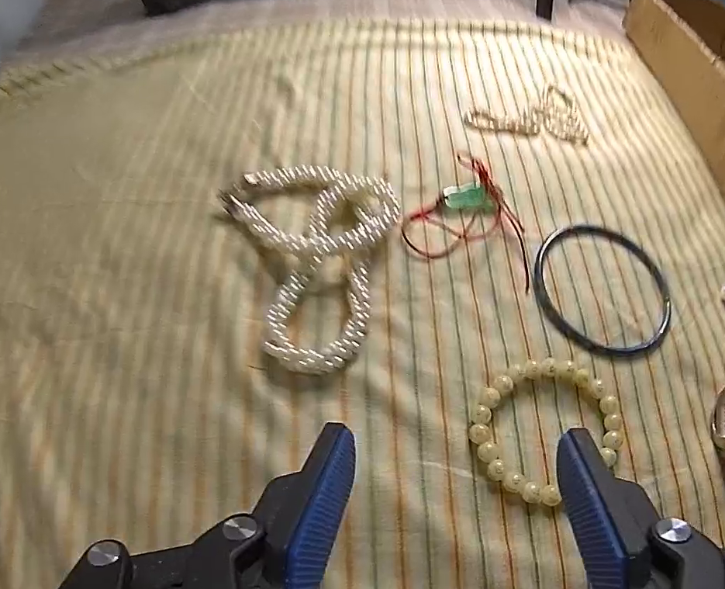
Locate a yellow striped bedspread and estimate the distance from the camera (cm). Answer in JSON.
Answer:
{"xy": [62, 306], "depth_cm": 19.5}

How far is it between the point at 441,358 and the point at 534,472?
5.7cm

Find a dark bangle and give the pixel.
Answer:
(603, 291)

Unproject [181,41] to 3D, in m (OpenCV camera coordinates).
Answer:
(-0.149, -0.194, 0.317)

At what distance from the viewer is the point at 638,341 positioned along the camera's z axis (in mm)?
185

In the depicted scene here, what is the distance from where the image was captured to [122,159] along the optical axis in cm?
24.3

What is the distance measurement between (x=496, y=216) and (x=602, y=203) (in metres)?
0.064

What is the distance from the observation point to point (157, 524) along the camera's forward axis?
150mm

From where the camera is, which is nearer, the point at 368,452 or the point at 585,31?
the point at 368,452

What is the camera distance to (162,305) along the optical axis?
0.643ft

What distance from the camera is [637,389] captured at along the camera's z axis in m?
0.174

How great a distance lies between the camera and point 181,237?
214 mm

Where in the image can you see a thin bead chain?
(567, 124)

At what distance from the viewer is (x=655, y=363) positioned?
0.180 metres

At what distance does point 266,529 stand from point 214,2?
0.432m

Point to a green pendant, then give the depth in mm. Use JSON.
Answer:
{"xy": [464, 205], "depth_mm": 225}

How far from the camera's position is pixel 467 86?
0.281 meters

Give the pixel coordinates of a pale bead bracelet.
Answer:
[547,422]

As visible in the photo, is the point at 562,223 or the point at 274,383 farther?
the point at 562,223

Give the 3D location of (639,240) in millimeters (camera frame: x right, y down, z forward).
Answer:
(141, -29, 216)

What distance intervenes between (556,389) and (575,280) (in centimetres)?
5.5

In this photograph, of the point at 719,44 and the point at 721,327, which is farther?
the point at 719,44

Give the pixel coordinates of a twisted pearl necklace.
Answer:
[318, 261]
